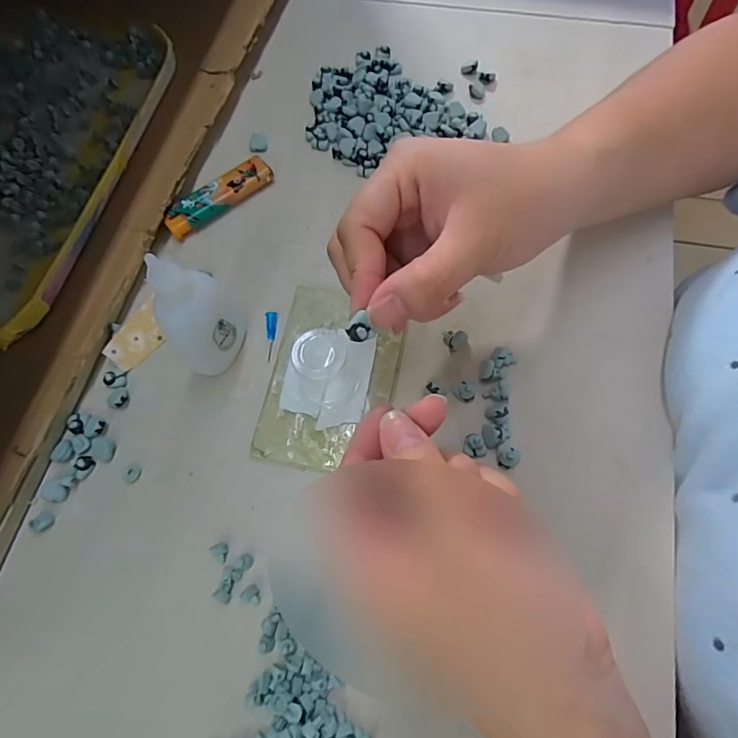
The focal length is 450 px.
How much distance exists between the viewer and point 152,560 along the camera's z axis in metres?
0.232

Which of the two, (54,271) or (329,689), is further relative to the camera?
(54,271)

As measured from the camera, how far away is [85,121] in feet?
1.059

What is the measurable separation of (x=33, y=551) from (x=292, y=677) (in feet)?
0.485

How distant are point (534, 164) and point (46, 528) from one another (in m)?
0.297

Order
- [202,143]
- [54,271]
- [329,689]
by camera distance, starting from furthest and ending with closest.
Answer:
[202,143], [54,271], [329,689]

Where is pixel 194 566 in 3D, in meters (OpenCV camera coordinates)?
(-0.089, 0.100, 0.230)

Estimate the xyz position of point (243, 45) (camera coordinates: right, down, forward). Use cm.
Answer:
(-9.5, -24.4, 34.1)

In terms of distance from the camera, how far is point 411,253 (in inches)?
8.39

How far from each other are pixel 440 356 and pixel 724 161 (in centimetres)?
19.2

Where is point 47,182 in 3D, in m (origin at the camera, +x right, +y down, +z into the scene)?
(-0.213, -0.123, 0.299)

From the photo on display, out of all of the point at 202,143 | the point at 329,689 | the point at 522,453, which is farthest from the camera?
the point at 202,143

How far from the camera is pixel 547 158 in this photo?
192mm

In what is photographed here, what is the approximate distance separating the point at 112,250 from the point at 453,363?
22.2 centimetres

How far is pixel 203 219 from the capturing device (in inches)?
11.74

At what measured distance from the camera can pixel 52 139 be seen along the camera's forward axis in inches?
12.41

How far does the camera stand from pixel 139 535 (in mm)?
236

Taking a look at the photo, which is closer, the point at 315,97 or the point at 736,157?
the point at 736,157

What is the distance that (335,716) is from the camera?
0.201 metres

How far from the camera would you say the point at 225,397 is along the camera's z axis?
0.264 m

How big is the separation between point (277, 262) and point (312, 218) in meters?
0.040

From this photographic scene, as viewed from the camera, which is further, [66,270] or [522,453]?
[66,270]

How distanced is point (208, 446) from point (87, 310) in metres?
0.112
